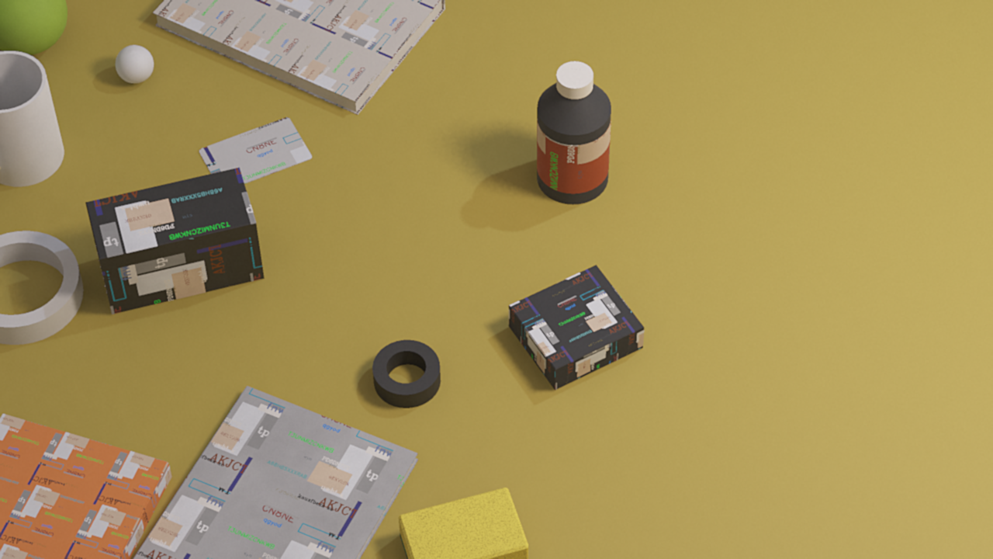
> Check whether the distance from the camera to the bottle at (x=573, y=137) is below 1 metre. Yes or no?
no
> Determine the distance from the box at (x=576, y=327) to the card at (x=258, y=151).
0.35 metres
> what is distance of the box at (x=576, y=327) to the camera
1.88 metres
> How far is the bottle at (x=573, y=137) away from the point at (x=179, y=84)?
0.39 metres
